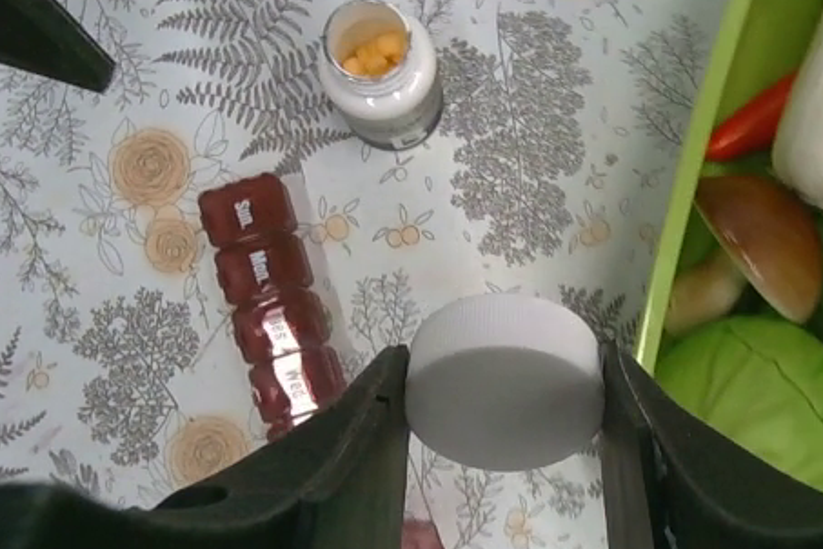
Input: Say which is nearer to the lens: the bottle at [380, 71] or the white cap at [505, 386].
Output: white cap
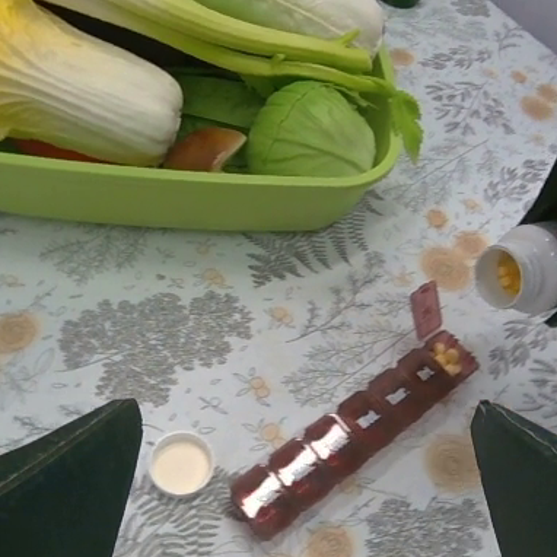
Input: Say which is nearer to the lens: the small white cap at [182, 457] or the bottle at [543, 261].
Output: bottle
